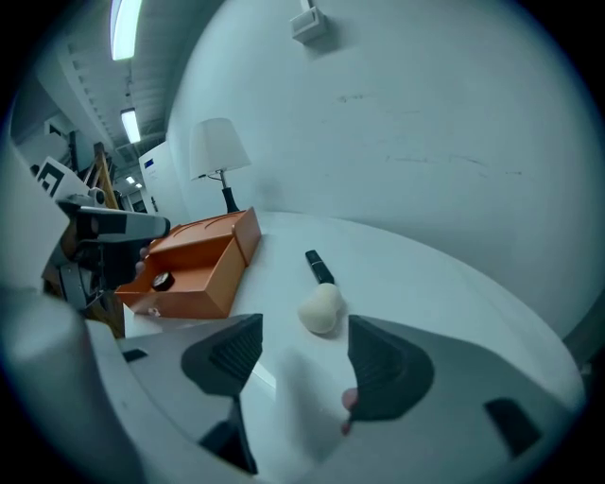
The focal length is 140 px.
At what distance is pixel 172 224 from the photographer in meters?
2.24

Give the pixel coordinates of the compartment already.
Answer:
(163,281)

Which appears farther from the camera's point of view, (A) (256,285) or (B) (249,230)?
(B) (249,230)

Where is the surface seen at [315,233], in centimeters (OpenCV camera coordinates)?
(2.7, -2.3, 34.0)

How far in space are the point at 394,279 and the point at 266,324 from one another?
184 mm

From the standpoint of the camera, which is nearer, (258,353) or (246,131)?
(258,353)

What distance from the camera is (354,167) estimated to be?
0.32 meters

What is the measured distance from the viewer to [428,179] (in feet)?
0.74

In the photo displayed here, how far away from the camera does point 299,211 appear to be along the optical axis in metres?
0.50

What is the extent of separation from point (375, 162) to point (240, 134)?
22.97 inches

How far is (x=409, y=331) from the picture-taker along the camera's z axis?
54mm

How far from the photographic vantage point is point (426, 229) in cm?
26.9

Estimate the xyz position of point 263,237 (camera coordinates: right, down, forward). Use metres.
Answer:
(-0.106, -0.015, 0.363)

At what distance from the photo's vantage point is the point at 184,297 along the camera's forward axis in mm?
136

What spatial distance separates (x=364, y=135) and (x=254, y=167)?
454 millimetres

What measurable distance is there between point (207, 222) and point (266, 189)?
1.003ft

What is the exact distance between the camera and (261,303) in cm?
18.0

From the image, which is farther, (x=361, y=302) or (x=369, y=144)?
(x=369, y=144)
